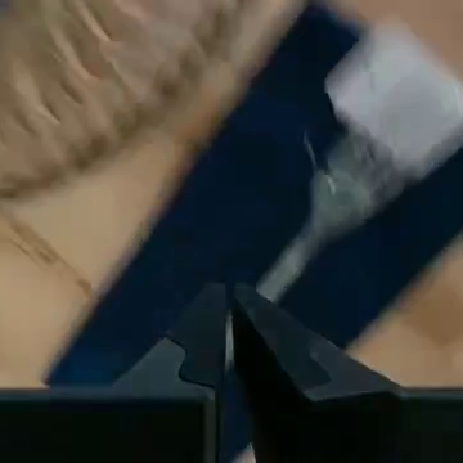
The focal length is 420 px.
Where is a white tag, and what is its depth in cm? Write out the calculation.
Position in the image: (404, 103)
Edge pixels: (350, 53), (455, 149)
Span in pixels = √((455 - 350)² + (149 - 53)²) = 142 px
Actual span ≈ 6.2 cm
Depth = focal length × actual span / span in pixels = 420 × 6.2 / 142 = 18.3 cm
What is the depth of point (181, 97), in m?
0.192
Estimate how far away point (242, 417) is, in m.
0.233
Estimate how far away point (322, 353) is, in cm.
6.9
